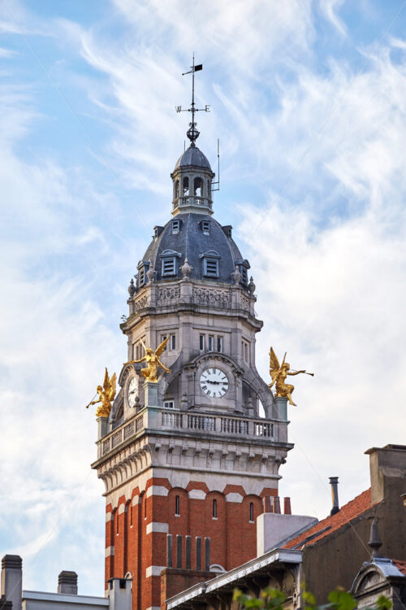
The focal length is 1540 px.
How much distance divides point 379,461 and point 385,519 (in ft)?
6.81

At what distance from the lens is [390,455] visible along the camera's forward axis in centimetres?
4991

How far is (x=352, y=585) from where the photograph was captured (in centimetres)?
4500

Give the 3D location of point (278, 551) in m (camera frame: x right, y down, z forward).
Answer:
(2.47, 7.99, 50.03)

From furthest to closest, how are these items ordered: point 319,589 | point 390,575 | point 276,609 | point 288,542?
point 288,542 → point 319,589 → point 390,575 → point 276,609

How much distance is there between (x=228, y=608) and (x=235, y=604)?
72 centimetres

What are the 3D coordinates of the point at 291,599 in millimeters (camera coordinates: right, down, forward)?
(2891, 9660, 50500)

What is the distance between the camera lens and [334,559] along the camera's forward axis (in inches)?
1906

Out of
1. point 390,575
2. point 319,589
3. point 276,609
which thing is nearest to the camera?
point 276,609

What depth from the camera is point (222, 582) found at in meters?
54.5

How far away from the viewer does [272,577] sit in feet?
169

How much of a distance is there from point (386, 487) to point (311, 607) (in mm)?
25464

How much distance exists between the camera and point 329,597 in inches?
1011

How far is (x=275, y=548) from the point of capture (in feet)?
175

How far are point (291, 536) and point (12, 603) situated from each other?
13.5 m

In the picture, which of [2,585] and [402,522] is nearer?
[402,522]

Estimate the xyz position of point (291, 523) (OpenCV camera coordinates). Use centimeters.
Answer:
(351, 861, 6078)

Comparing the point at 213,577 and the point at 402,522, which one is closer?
the point at 402,522

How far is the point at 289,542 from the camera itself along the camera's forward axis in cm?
5878

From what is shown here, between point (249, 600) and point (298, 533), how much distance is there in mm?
36441

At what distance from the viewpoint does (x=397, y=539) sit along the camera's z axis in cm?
4816

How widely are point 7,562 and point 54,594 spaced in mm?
2785

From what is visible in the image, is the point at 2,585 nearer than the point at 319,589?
No
